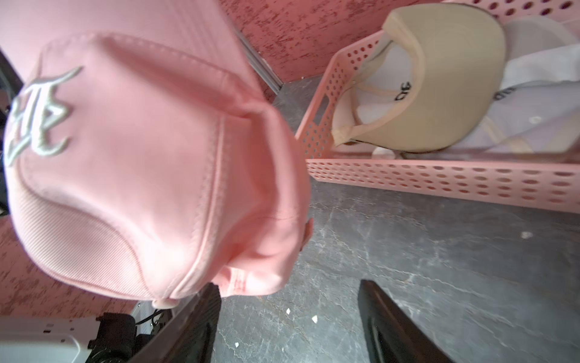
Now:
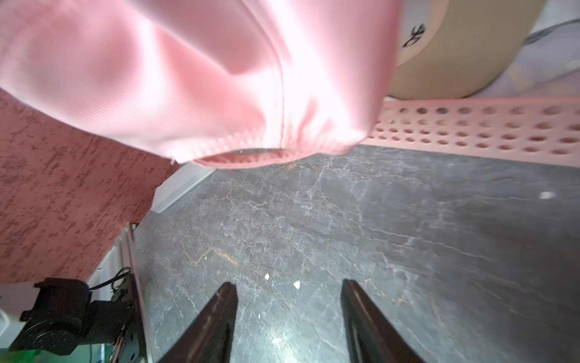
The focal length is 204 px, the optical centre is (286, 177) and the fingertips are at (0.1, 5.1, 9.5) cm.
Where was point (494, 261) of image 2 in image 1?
[485, 296]
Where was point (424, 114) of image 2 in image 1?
[423, 169]
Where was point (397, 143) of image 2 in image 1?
[397, 187]
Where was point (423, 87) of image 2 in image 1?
[410, 139]
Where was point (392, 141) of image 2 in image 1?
[390, 185]
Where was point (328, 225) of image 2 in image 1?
[339, 262]
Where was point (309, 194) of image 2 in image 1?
[322, 233]
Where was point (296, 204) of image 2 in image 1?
[311, 242]
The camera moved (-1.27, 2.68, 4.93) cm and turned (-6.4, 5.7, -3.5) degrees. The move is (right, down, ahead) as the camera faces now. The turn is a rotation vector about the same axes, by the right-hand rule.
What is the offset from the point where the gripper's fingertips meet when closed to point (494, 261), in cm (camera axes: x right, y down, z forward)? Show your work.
Same point in image 1: (485, 296)
Lens distortion: small
Without the rotation = (485, 296) rotated by (6.4, -5.7, 3.5) degrees = (434, 269)
Shift in x = 434 - 494 = -60 px
Pixels from centre = 434 - 286 = 148 px
Depth = (focal length × move right - pixels from centre × move ahead) / shift = (204 × (-1.27) - 148 × 4.93) / (-60) = (-259.08 - 729.64) / (-60) = -988.72 / (-60) = 16.5 cm
Right of the camera ≈ 17.0 cm
Down from the camera ≈ 6.3 cm
Offset = (right, down, depth) - fingertips = (17.0, 6.3, 16.5) - (0.1, 5.1, 9.5) = (16.9, 1.2, 7.0) cm
Between the fingers? no
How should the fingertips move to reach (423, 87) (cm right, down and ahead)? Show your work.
Same point in image 1: (410, 139)
Lens distortion: small, but non-square pixels can throw off triangulation
Depth by eye ≈ 23.2 cm
Right of the camera ≈ 15.6 cm
Down from the camera ≈ -9.6 cm
Offset = (right, down, depth) - fingertips = (15.6, -9.6, 23.2) - (0.1, 5.1, 9.5) = (15.5, -14.7, 13.7) cm
Between the fingers? no
